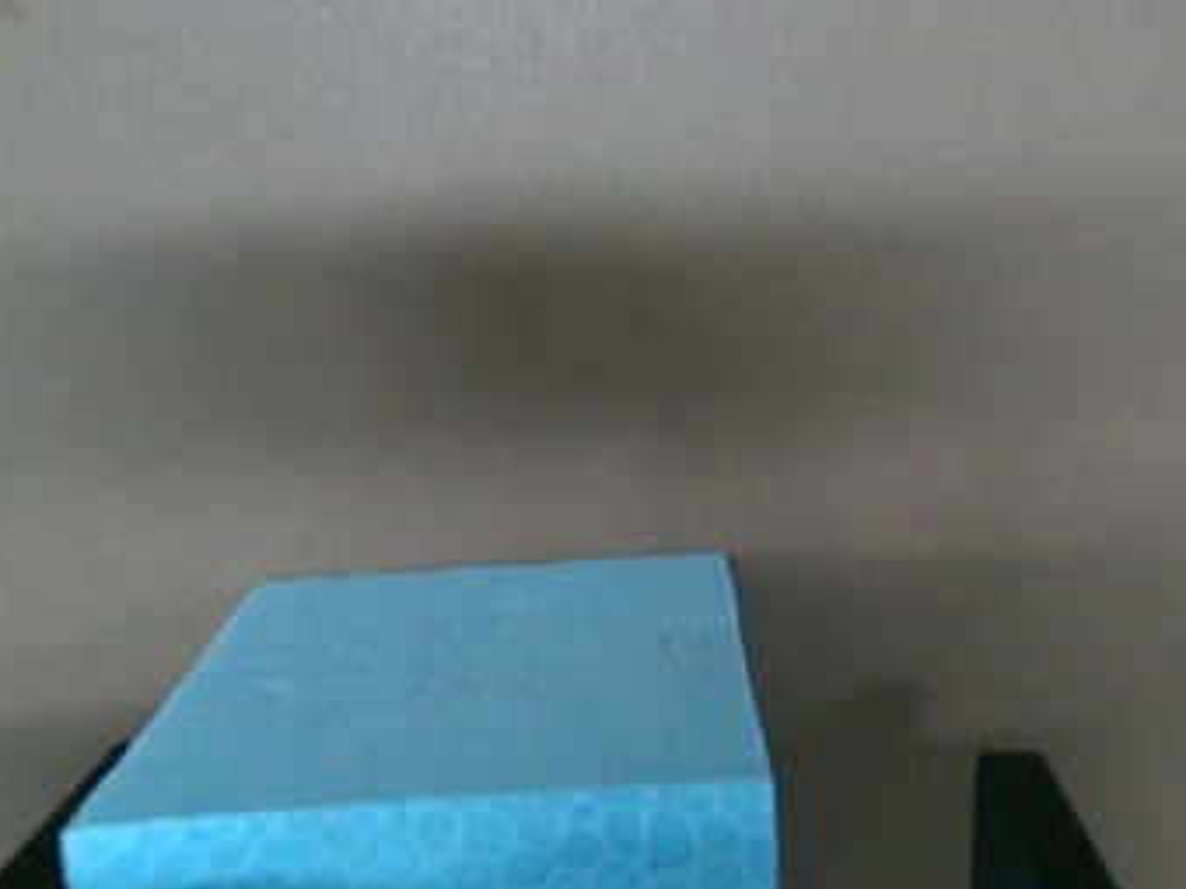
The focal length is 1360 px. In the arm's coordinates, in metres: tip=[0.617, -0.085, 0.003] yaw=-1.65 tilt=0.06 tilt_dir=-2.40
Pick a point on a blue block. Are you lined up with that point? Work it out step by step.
Blue block: pixel (453, 841)
Going straight down, the gripper lands at: (583, 779)
Error right in the picture ≈ -0.010 m
Error up in the picture ≈ 0.020 m (measured parallel to the ground, though from here the point appears below the landing spot)
Picture right, in the arm's axes = (cos(yaw), sin(yaw)) = (cos(-1.65), sin(-1.65)) = (-0.079, -0.997)
Picture up, in the arm's axes = (-sin(yaw), cos(yaw)) = (0.997, -0.079)
Move = error right · picture right + error up · picture up = -0.010 · (-0.079, -0.997) + 0.020 · (0.997, -0.079) = (0.021, 0.008) m
Target = tip + move = (0.617, -0.085) + (0.021, 0.008) = (0.638, -0.077) m
Distance to move = √(0.021² + 0.008²) = 0.022 m
Lined up (within 0.02 m)? 0.022 ≥ 0.02, so no
